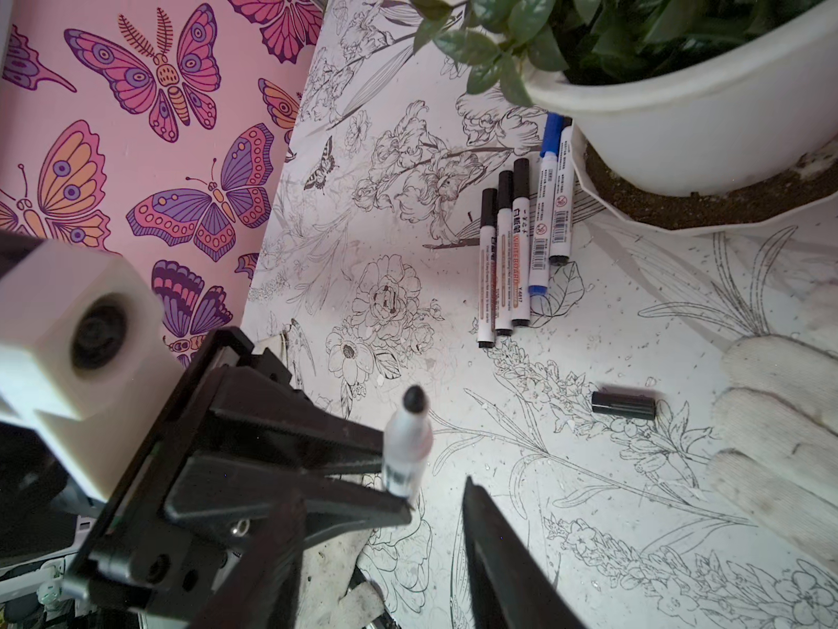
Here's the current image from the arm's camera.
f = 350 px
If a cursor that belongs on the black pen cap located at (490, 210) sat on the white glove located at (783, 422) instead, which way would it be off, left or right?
right

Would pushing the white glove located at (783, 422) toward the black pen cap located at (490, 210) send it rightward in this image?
no

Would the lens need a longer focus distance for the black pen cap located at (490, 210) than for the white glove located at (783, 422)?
yes

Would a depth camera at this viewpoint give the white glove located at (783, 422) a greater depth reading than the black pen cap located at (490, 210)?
no

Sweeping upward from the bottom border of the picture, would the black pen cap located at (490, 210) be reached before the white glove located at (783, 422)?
no

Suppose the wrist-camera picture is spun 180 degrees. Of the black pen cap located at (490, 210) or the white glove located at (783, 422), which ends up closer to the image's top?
the white glove

